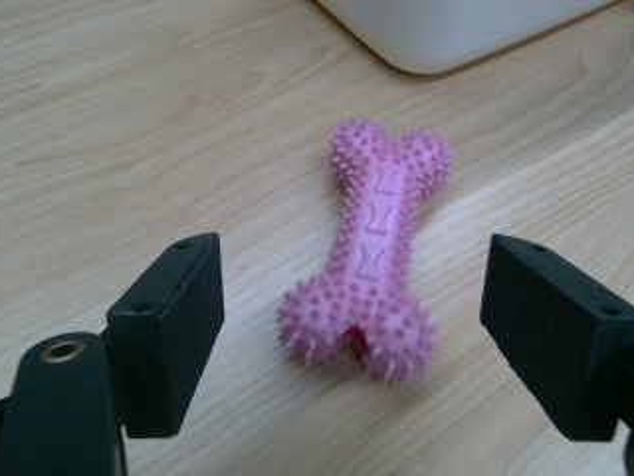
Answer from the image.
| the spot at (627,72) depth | 0.270 m. |
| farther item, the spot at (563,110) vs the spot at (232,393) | The spot at (563,110). |
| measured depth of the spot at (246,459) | 0.153 m. |
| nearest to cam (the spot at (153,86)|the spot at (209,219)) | The spot at (209,219). |
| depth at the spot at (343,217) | 0.179 m. |
